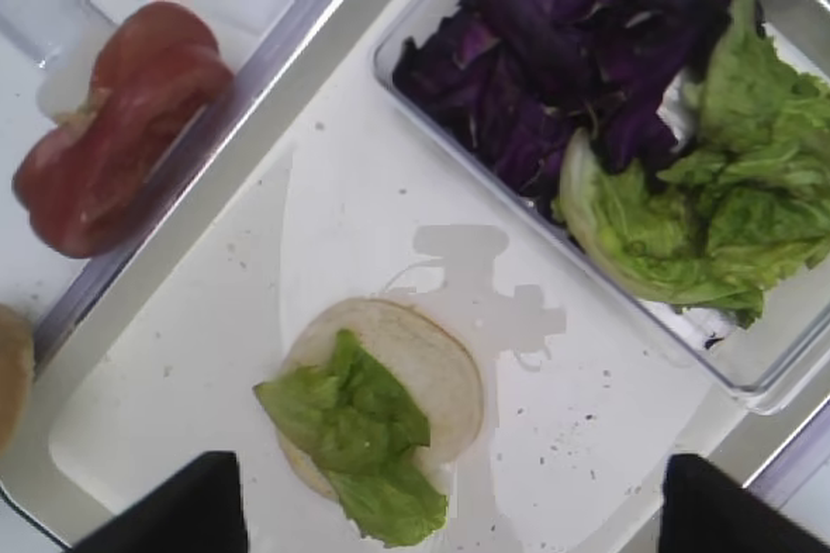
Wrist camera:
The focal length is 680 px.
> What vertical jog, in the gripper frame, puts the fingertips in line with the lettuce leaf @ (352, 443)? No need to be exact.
0.08 m down
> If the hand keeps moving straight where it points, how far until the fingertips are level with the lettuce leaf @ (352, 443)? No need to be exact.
0.14 m
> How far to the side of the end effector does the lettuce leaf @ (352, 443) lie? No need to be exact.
0.04 m to the left
